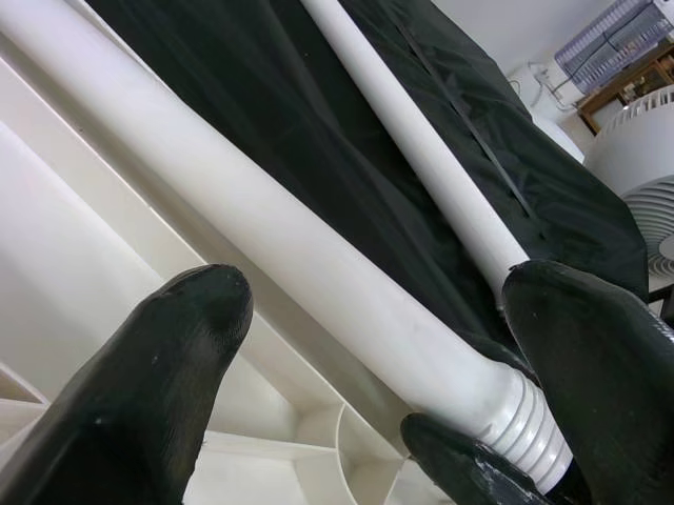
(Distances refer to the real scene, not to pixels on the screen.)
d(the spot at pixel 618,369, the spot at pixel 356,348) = 4 inches
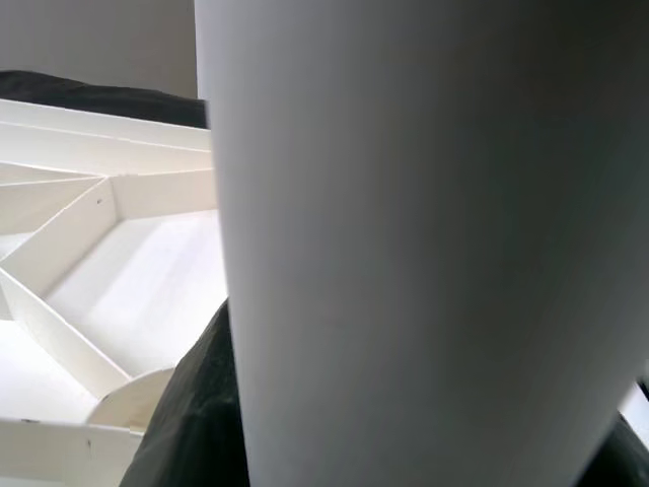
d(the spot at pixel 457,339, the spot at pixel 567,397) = 1 inch
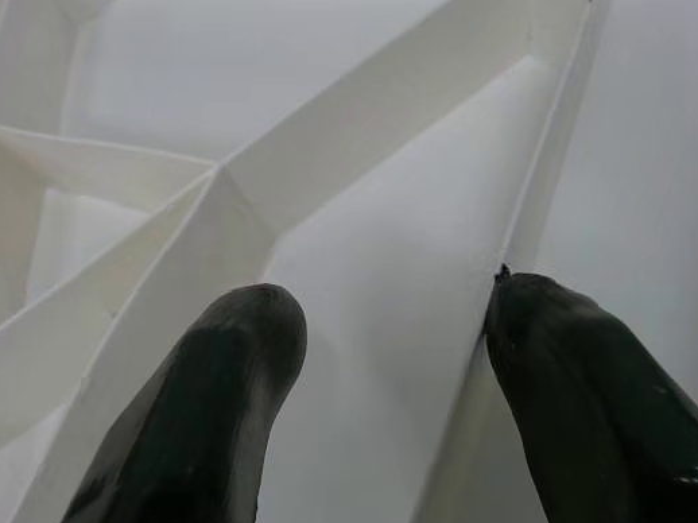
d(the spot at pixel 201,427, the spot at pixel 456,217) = 4 inches
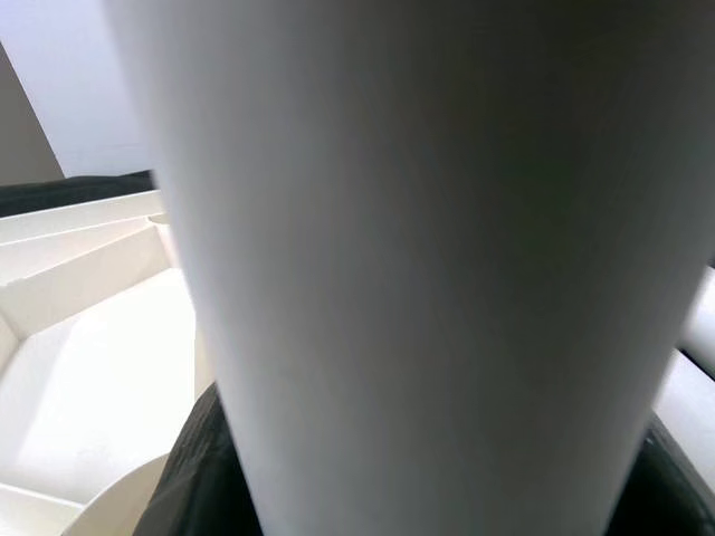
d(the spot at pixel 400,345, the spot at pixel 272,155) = 1 inch
